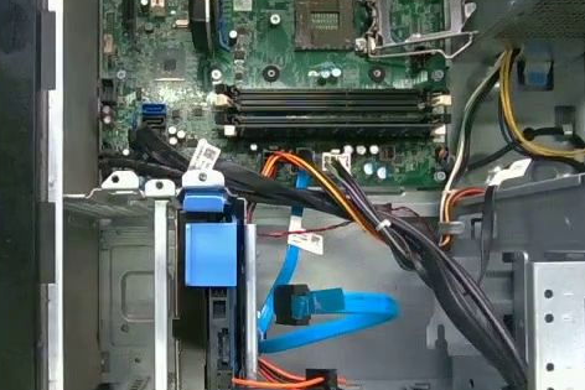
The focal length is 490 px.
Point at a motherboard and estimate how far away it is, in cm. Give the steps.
Location: (242, 39)
Edges: (101, 61), (448, 61)
Size in the image = 448 − 101 = 347 px
Real size ≈ 24.5 cm
Depth = focal length × real size / size in the image = 490 × 24.5 / 347 = 34.6 cm
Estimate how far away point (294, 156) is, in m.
0.308
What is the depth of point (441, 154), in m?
0.333
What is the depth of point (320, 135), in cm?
33.3
